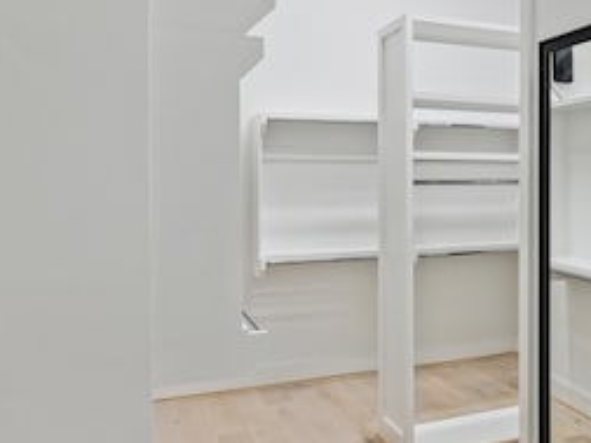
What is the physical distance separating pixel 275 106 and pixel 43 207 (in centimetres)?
253

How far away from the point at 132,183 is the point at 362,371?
9.45 feet

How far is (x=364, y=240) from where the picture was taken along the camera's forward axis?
4.06 metres

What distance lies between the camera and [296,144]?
3937mm

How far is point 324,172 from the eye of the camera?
3.98 meters

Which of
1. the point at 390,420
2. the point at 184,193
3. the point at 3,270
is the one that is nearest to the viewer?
the point at 184,193

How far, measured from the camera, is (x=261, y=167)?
376cm

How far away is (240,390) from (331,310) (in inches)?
28.5

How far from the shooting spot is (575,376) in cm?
223

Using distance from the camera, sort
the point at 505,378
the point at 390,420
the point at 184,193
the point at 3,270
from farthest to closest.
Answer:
the point at 505,378 → the point at 390,420 → the point at 3,270 → the point at 184,193

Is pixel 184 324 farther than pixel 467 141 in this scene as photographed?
No

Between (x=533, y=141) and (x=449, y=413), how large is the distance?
197 cm

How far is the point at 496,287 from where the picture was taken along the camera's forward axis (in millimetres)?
4258

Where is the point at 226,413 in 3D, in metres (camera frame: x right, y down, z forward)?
(-0.33, 1.01, 3.50)

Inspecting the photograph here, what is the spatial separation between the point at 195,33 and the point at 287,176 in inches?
129

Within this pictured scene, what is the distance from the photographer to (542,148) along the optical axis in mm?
1728

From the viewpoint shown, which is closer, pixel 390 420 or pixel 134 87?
pixel 134 87

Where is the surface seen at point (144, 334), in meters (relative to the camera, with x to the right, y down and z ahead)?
(-0.34, 0.27, 1.61)

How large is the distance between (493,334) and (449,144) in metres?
1.37

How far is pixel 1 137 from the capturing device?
152cm

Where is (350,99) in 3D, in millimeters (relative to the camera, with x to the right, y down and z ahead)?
(386, -799, 4077)

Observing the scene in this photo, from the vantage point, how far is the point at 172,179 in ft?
2.16

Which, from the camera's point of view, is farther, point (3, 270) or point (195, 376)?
point (3, 270)
